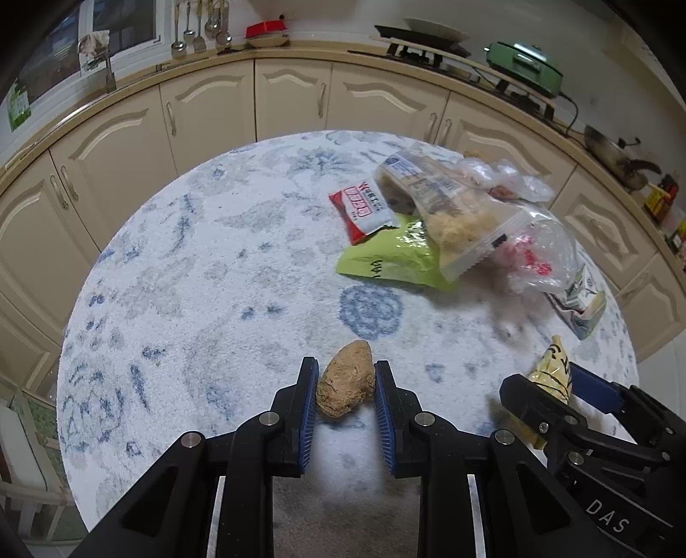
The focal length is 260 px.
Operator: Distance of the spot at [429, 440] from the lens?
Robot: Approximately 2.7in.
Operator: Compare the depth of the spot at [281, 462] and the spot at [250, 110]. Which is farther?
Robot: The spot at [250, 110].
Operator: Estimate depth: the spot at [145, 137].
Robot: Approximately 23.8in.
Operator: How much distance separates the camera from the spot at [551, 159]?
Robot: Approximately 19.0in.
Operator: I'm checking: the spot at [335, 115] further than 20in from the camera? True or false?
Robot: True.
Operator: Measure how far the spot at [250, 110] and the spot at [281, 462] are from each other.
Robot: Approximately 50.3in.
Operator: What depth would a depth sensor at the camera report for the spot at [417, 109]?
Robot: Approximately 24.3in.
